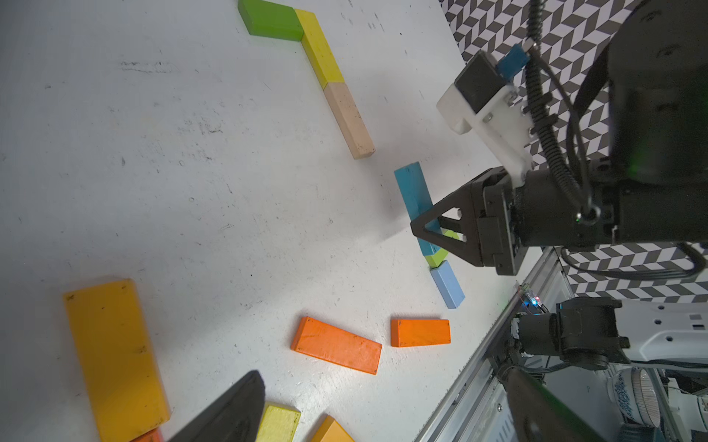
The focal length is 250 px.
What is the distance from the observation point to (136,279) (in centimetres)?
17.3

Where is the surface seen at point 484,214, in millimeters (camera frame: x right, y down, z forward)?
(85, -15, 190)

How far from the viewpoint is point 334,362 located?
0.232m

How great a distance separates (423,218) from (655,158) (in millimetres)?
151

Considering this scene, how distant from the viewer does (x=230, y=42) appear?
255 mm

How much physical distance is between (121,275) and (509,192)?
0.277 metres

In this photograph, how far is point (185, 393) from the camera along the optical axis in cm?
17.4

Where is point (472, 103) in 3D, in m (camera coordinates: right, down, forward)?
(0.072, -0.091, 0.182)

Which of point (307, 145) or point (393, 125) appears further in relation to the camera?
point (393, 125)

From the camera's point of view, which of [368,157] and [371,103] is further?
[371,103]

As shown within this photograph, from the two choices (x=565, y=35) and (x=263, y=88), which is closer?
(x=263, y=88)

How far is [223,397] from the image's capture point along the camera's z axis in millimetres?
75

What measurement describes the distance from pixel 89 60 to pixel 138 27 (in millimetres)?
50

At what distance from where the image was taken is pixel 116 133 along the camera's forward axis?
18.5cm

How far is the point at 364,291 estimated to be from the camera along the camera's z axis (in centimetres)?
28.2

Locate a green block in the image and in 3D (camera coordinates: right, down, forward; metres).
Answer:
[270, 19], at (-0.114, -0.223, 0.273)

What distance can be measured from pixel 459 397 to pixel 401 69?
492 millimetres

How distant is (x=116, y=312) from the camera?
15.7cm
